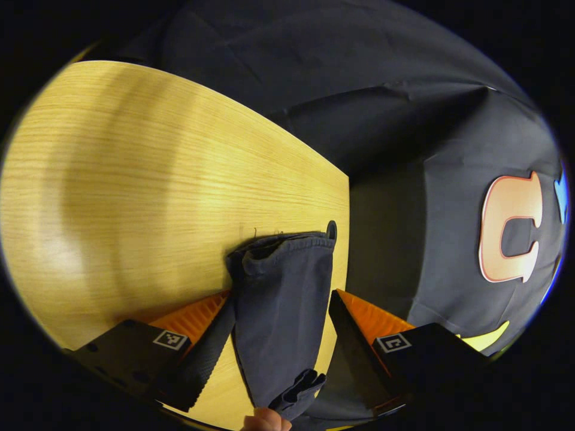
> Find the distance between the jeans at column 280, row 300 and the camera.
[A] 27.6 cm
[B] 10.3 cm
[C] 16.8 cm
C
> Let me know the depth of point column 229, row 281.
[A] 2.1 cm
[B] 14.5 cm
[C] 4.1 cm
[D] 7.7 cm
B
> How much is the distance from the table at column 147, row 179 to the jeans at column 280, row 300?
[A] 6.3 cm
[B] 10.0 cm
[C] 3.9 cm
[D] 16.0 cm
D
